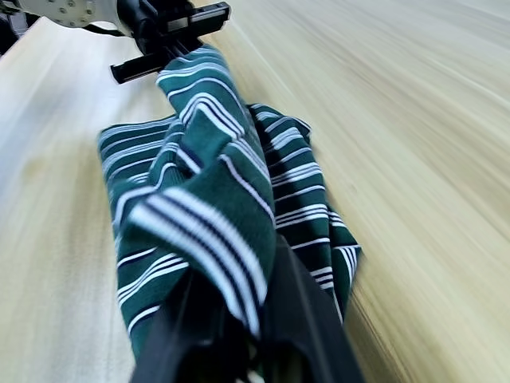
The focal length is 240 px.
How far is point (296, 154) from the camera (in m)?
0.189
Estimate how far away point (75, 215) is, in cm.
20.1
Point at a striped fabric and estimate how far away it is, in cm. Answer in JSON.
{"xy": [215, 199], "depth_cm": 6.3}
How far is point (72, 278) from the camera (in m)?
0.169
